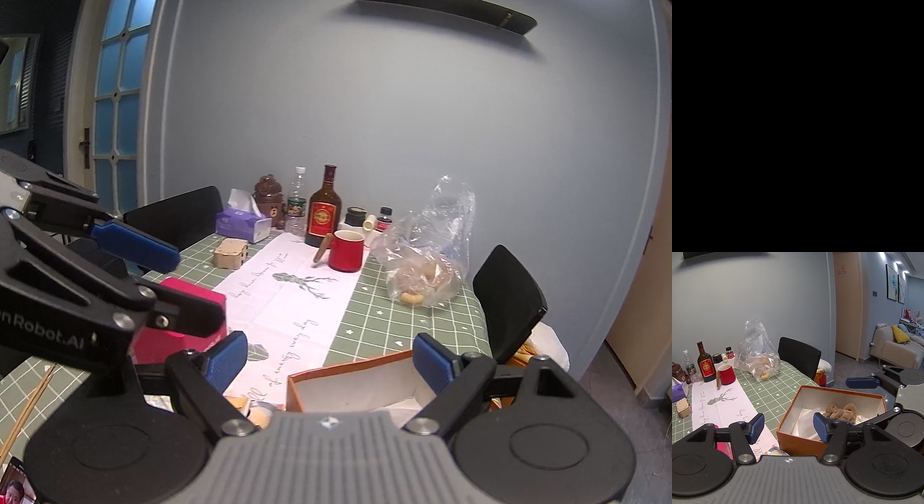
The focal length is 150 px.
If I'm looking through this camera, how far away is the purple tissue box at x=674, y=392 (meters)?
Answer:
0.586
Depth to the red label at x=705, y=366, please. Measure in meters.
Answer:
0.734
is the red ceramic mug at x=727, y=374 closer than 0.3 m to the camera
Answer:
nope
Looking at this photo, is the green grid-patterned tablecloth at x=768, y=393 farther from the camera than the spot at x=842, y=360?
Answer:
nope
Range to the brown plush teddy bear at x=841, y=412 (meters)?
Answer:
0.423
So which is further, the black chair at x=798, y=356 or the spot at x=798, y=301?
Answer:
spot at x=798, y=301
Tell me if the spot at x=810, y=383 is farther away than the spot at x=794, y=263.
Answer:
nope
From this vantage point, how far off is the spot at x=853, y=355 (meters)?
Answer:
2.642
